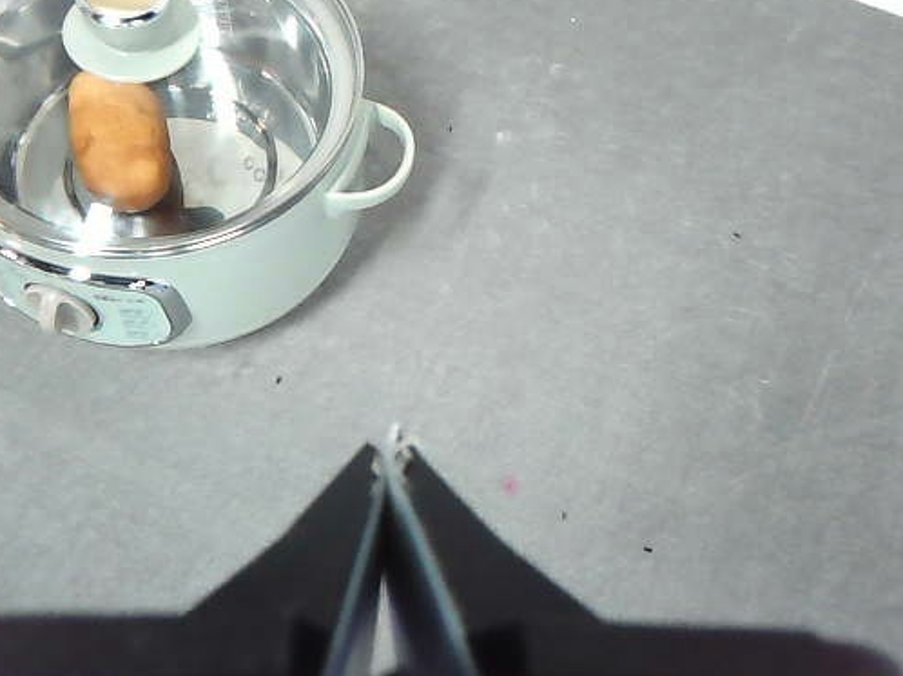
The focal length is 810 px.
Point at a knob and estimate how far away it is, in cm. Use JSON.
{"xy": [60, 314], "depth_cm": 43.3}
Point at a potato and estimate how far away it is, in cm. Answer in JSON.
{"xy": [120, 142], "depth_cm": 45.6}
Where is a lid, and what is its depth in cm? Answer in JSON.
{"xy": [185, 2], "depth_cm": 43.3}
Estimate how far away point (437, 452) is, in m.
0.514
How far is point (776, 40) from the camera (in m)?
0.690
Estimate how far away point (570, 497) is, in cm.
50.8
